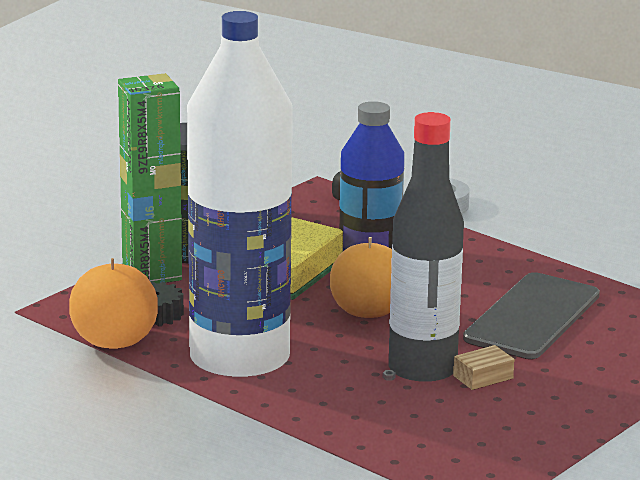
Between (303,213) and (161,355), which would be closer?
(161,355)

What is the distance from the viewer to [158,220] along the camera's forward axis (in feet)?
6.615

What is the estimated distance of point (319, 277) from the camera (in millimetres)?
2054

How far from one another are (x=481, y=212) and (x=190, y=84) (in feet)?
1.541

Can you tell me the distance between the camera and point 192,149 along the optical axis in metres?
1.818

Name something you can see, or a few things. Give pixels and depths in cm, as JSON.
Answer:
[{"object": "block", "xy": [483, 367], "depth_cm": 186.1}]

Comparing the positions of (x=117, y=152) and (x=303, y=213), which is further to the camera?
(x=117, y=152)

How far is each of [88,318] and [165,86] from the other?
230 mm

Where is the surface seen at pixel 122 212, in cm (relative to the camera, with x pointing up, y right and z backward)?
(2.6, -18.4, -203.9)

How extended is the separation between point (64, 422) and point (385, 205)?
41.2 centimetres

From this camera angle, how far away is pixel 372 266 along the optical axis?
195.0 centimetres

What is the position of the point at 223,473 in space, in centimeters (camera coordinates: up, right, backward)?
(-18.6, -7.7, -173.8)

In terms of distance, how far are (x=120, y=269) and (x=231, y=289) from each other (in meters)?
0.117

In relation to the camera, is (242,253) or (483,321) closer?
(242,253)

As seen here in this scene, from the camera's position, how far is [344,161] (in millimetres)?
2052

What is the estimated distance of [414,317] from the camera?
1.855m

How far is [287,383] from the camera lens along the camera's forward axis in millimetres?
1872

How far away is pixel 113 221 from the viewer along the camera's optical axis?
85.58 inches
